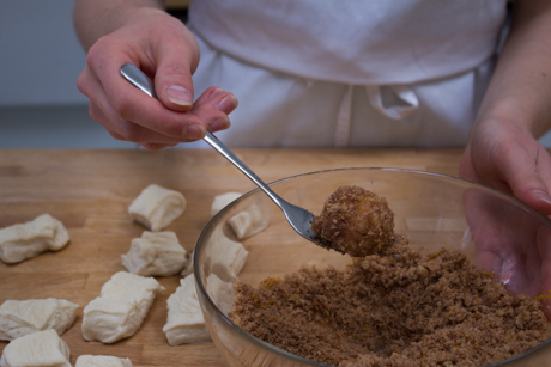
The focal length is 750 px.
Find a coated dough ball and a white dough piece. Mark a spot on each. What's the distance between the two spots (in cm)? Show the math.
Coated dough ball: pixel (356, 222), depth ≈ 39.2 cm
White dough piece: pixel (119, 307), depth ≈ 43.4 cm
Gap in the image plane ≈ 14.3 cm
Depth gap = 43.4 - 39.2 = 4.2 cm
Total distance = √(gap in the image plane² + depth gap²) = √(14.3² + 4.2²) = 14.9 cm
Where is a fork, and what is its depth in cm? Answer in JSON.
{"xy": [286, 207], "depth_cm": 42.3}
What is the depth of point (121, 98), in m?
0.39
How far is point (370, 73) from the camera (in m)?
0.58
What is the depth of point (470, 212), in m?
0.43
